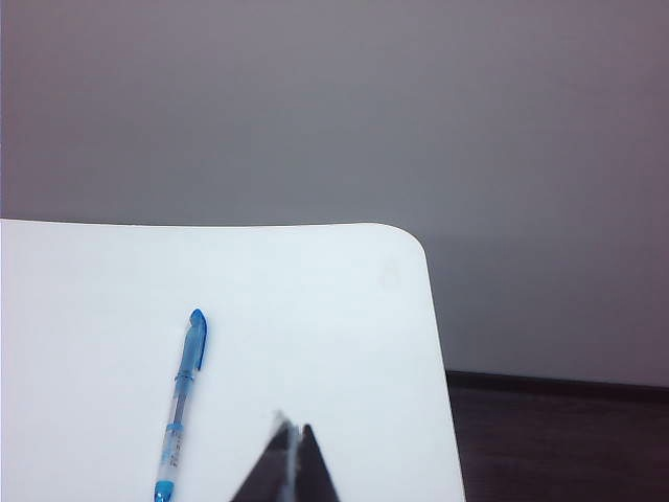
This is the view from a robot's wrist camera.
<question>Where is the cap near column 195, row 337 left-right relative to the gripper fingers, and how far in centimeters?</question>
<answer>Estimate: 10.6 cm to the left.</answer>
<question>Quick one: lateral offset from the jaws to the pen near column 180, row 406 in centimeters?</question>
<answer>10.1 cm to the left or so.</answer>
<question>What is the remaining forward travel for the fingers to reach the pen near column 180, row 406 in centimeters?</question>
<answer>15.3 cm in the pointing direction.</answer>
<question>Tell me how far into the scene the cap near column 195, row 337 sits, measured from the camera. Measure in centimeters.</question>
<answer>Roughly 36.4 cm.</answer>
